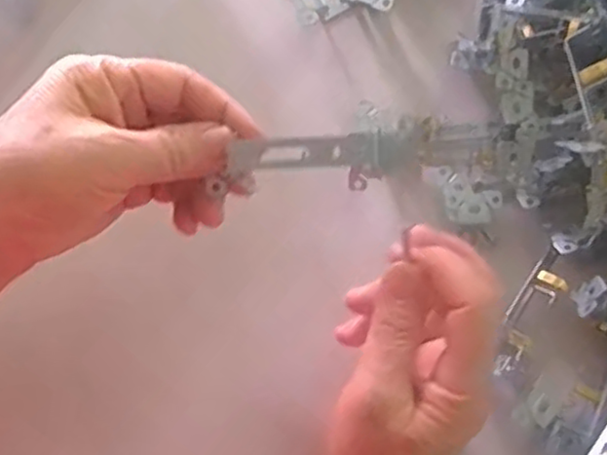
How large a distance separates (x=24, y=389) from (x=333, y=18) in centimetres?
29.3

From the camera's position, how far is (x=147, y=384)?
1.271 feet

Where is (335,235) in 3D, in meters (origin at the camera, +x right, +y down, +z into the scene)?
(0.019, 0.006, 0.402)

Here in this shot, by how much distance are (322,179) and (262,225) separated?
45mm

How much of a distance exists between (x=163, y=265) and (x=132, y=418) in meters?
0.090

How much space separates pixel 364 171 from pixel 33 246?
0.187 metres

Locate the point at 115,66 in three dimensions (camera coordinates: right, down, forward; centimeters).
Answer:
(-8.4, -7.0, 32.0)

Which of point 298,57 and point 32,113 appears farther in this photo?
point 298,57

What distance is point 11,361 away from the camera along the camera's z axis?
0.375 m

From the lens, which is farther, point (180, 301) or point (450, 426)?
point (180, 301)

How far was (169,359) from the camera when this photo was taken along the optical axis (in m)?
0.392

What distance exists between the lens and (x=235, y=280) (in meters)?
0.402

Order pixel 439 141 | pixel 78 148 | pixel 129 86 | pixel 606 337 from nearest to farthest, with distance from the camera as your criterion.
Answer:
pixel 78 148 → pixel 129 86 → pixel 606 337 → pixel 439 141

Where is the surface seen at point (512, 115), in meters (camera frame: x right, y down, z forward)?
(0.123, -0.065, 0.404)

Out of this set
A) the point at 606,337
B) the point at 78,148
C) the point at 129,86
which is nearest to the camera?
the point at 78,148

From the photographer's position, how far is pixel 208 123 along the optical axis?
1.081ft

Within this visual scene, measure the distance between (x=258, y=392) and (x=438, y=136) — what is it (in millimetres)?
192

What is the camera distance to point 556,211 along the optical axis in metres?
0.395

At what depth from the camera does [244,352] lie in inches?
15.48

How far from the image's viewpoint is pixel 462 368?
0.294m

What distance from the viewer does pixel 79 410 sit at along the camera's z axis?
379mm

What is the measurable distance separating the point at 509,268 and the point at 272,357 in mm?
149

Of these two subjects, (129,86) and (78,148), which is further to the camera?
(129,86)
